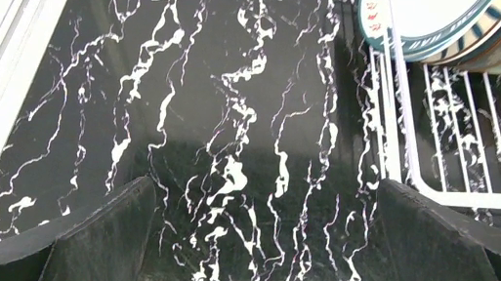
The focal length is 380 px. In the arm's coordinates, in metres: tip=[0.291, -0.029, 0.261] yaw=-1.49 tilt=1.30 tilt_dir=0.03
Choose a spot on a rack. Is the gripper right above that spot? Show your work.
Rack: at (480, 141)
Where the gripper would land: (228, 264)
Offset right in the picture ≈ 0.314 m
Offset up in the picture ≈ 0.159 m
Picture right, in the arm's axes = (cos(yaw), sin(yaw)) = (cos(-1.49), sin(-1.49)) = (0.081, -0.997)
Picture up, in the arm's axes = (-sin(yaw), cos(yaw)) = (0.997, 0.081)
Move = offset right × picture right + offset up × picture up = 0.314 × (0.081, -0.997) + 0.159 × (0.997, 0.081) = (0.184, -0.300) m
Target = tip + move = (0.291, -0.029) + (0.184, -0.300) = (0.475, -0.329) m
Length of the move = √(0.184² + (-0.300)²) = 0.352 m
Lined up (within 0.02 m)? 0.352 ≥ 0.02, so no
